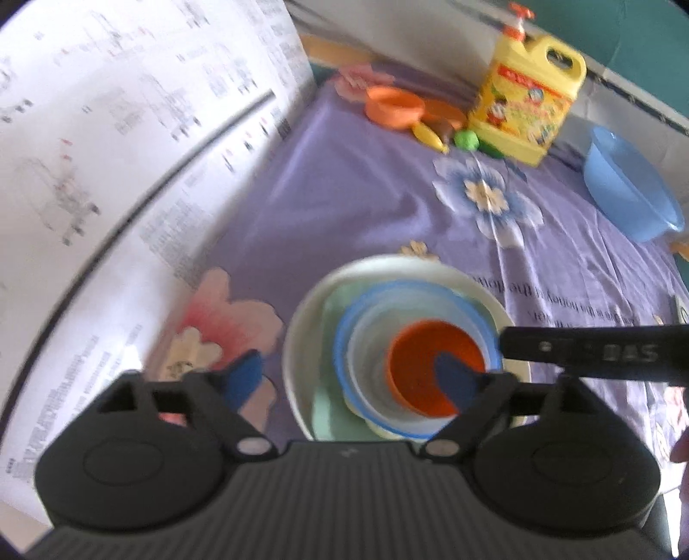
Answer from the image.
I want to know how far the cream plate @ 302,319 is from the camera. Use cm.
approximately 22.4 cm

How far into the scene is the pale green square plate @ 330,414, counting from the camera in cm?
approximately 19.5 cm

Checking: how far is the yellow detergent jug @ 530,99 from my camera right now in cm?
approximately 37.5 cm

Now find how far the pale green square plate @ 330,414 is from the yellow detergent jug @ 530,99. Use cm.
approximately 49.7 cm

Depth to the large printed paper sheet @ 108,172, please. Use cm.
approximately 20.4 cm

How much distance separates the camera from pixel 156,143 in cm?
approximately 24.6 cm

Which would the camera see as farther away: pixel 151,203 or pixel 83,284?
pixel 151,203

